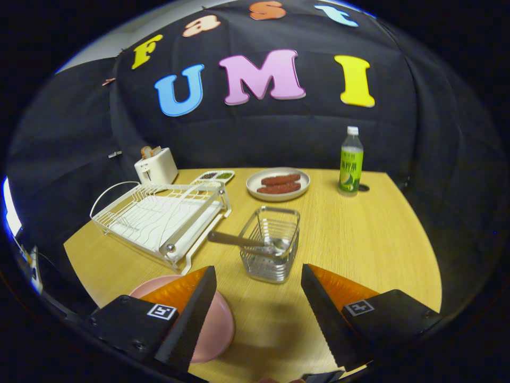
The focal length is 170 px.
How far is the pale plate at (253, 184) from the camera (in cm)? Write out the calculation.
Physical size ≈ 20.1 cm
Edges: (246, 184), (308, 184)
Size in pixels = 308 − 246 = 62 px
Depth = focal length × physical size ÷ size in pixels = 170 × 20.1 ÷ 62 = 55.1 cm
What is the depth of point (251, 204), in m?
0.494
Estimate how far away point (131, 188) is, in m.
1.005
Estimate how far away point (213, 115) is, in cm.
68.1
